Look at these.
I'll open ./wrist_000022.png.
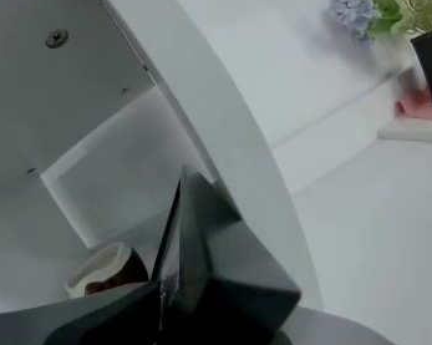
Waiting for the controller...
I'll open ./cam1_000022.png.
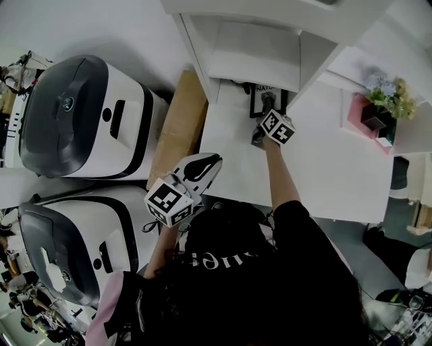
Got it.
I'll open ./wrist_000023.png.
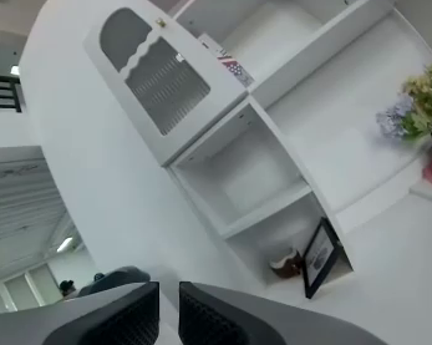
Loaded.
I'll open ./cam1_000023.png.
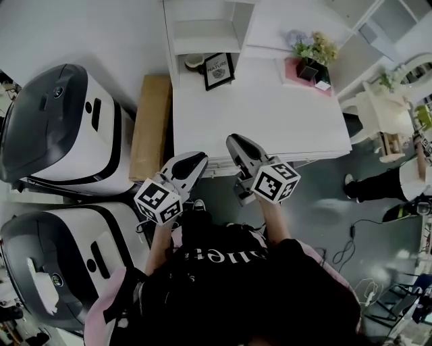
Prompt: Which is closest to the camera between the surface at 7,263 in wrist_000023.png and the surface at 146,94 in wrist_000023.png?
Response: The surface at 146,94 in wrist_000023.png.

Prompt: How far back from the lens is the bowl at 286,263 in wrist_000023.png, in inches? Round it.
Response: 21 inches.

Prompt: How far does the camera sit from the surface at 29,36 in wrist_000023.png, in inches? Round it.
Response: 51 inches.

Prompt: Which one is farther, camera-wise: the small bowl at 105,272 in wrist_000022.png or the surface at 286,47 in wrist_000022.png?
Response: The surface at 286,47 in wrist_000022.png.

